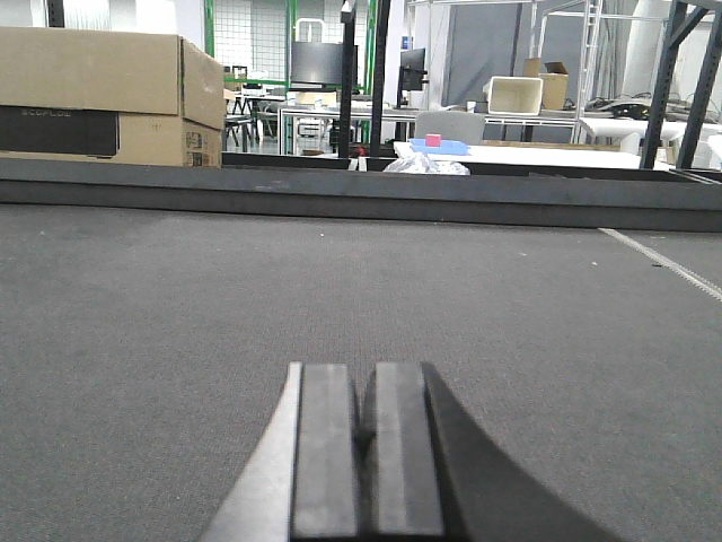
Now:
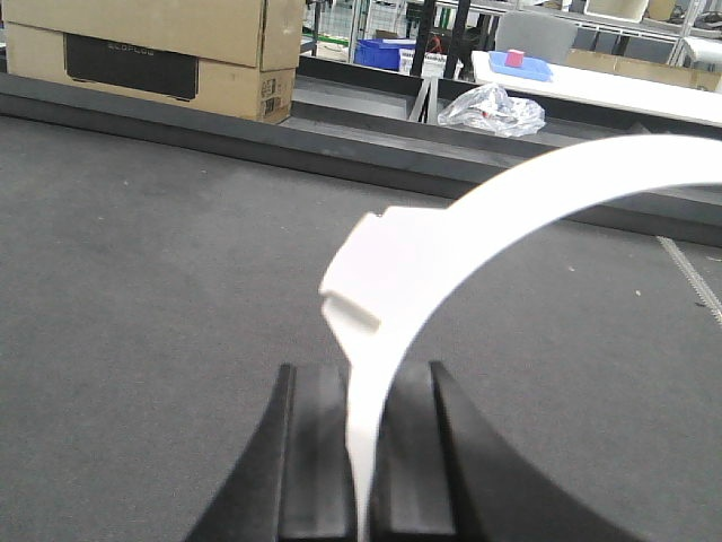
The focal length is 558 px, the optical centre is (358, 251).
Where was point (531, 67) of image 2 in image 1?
[449, 146]
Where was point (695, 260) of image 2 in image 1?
[640, 239]
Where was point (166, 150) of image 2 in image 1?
[88, 210]
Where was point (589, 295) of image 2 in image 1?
[547, 269]
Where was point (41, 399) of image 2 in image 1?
out of view
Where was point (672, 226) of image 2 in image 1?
[611, 216]
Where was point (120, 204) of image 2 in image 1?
[34, 249]
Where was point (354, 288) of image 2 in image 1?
moved
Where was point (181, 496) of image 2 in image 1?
[102, 465]
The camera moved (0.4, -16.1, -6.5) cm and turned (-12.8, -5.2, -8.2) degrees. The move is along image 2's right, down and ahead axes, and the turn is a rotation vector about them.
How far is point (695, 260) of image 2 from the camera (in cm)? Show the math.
In image 1: (640, 239)
Lens distortion: small
With the camera's turn undone = (640, 239) rotated by (12.8, 5.2, 8.2) degrees = (722, 156)
Disparity in y = 156 - 260 = -104 px
Pixels from centre = 156 - 251 = -95 px
Depth = (focal length × move down - pixels from centre × move ahead) / disparity = (558 × (-16.1) - (-95) × (-6.5)) / (-104) = (-8983.8 - 617.5) / (-104) = -9601.3 / (-104) = 92.3 cm
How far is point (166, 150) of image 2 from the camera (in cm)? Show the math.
In image 1: (88, 210)
Lens distortion: small
With the camera's turn undone = (88, 210) rotated by (12.8, 5.2, 8.2) degrees = (154, 49)
Disparity in y = 49 - 150 = -101 px
Pixels from centre = 49 - 251 = -202 px
Depth = (focal length × move down - pixels from centre × move ahead) / disparity = (558 × (-16.1) - (-202) × (-6.5)) / (-101) = (-8983.8 - 1313) / (-101) = -10296.8 / (-101) = 101.9 cm
